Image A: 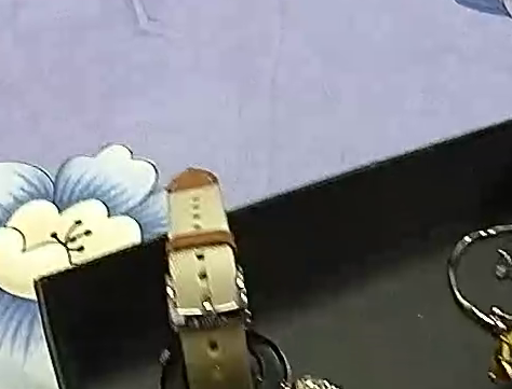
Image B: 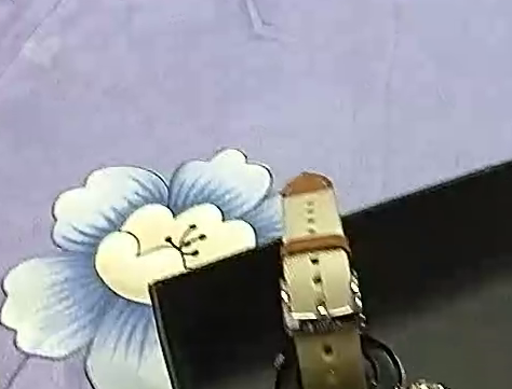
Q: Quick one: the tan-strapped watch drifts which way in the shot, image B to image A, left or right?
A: left
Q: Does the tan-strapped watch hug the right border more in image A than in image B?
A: no
